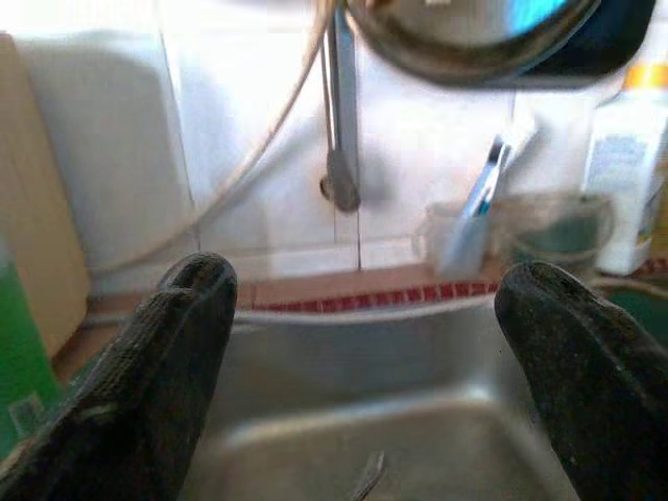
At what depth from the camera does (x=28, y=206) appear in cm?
33.4

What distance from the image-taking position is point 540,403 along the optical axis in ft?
0.277

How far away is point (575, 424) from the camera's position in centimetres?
7.3

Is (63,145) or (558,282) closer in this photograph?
(558,282)

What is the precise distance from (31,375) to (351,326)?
0.280 m

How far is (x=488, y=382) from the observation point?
0.483 metres

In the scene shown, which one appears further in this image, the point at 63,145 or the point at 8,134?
the point at 63,145

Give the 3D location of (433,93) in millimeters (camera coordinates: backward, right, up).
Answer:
(-465, 106, 170)

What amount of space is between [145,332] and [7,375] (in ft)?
0.773

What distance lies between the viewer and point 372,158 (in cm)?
47.9

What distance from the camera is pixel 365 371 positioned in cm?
47.7

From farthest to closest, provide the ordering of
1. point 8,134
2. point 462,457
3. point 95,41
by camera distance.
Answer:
point 462,457 > point 95,41 > point 8,134

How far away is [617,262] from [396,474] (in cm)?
33.9

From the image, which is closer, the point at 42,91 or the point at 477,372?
the point at 42,91

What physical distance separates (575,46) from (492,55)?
0.099 meters

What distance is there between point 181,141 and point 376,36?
0.736 feet

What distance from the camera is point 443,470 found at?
43.4 cm

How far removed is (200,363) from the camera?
81 millimetres

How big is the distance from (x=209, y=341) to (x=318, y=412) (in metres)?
0.430

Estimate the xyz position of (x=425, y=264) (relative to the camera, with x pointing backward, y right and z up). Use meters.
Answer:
(-0.513, 0.106, -0.021)

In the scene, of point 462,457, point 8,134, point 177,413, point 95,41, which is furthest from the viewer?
point 462,457

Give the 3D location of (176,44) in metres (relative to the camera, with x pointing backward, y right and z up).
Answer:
(-0.410, -0.157, 0.198)

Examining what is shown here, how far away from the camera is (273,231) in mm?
490
